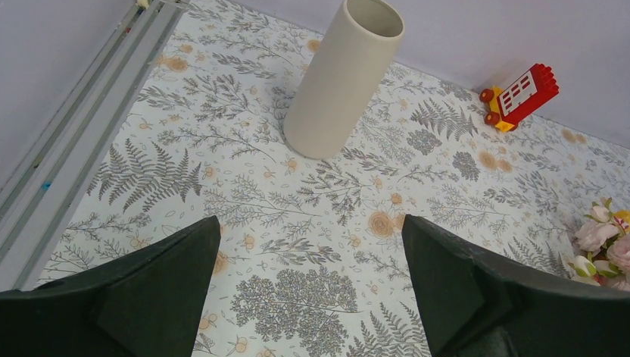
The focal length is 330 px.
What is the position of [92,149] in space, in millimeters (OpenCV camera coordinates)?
(-280, -36, 407)

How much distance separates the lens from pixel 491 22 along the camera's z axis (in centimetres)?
58.9

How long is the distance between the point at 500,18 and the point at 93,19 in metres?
0.667

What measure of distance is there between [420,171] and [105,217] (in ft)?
1.501

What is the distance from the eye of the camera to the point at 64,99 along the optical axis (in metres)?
0.445

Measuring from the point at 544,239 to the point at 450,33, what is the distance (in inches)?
16.28

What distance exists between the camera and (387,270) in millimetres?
444

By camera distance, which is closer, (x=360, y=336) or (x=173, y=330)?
(x=173, y=330)

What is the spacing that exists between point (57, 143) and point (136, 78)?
13.8cm

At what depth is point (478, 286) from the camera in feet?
0.264

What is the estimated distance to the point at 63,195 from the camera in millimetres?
371

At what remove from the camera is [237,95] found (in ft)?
1.659

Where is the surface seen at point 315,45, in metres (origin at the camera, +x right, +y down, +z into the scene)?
(0.001, -0.252, 0.617)

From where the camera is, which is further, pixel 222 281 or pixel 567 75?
pixel 567 75

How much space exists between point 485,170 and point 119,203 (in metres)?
0.591

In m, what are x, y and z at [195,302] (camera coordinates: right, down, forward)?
(-0.044, 0.046, 0.120)

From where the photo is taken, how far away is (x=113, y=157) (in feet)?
1.321

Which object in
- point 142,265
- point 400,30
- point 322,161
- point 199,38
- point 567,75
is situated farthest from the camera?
point 567,75

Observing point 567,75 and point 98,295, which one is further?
point 567,75

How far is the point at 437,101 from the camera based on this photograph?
0.649 metres

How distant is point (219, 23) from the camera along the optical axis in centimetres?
56.8

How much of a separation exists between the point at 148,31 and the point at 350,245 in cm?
46.2

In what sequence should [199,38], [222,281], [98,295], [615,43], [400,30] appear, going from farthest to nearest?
[615,43] → [199,38] → [222,281] → [400,30] → [98,295]
